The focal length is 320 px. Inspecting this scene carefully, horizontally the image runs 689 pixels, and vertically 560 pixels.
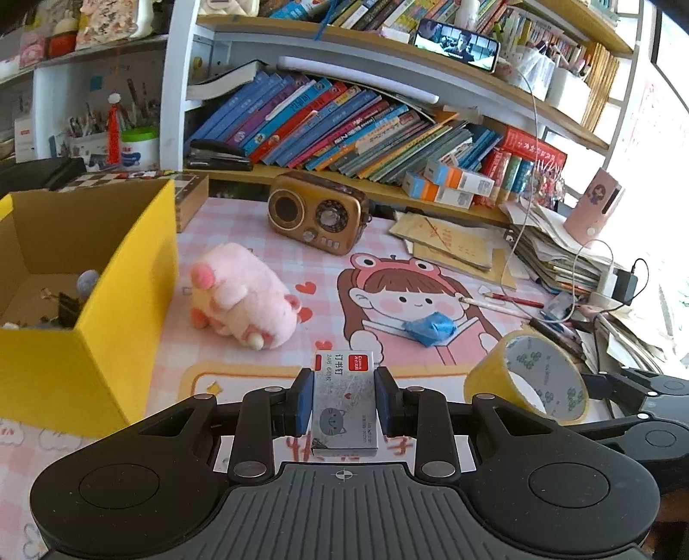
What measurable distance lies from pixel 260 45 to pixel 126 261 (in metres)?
0.68

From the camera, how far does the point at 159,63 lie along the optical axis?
21.75 inches

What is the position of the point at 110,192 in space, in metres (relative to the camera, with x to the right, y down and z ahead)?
(-0.244, -0.109, 0.254)

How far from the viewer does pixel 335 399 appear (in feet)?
0.41

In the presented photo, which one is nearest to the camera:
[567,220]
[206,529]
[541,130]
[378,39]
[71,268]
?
[206,529]

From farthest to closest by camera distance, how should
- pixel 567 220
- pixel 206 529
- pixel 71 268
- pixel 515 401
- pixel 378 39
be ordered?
pixel 567 220
pixel 378 39
pixel 71 268
pixel 515 401
pixel 206 529

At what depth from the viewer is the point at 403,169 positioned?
0.63m

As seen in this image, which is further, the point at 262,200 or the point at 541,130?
the point at 541,130

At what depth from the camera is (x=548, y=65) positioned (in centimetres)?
41.0

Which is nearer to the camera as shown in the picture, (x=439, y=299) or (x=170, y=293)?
(x=170, y=293)

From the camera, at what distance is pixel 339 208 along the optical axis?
40.8cm

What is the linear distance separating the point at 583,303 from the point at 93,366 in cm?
66.2

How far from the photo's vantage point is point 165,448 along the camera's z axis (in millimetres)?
61

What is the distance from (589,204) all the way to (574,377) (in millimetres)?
507

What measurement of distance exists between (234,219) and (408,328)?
31.8 centimetres

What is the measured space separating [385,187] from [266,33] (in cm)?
39.5

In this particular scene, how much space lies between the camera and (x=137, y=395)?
0.19m

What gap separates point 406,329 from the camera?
13.54 inches

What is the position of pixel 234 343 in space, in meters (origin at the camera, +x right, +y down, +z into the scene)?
(-0.104, 0.043, 0.287)

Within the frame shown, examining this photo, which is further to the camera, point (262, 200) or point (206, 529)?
point (262, 200)

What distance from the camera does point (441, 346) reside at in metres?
0.34

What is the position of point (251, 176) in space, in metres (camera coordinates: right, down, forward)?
(-0.174, -0.222, 0.543)

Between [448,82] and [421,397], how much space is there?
0.69 m
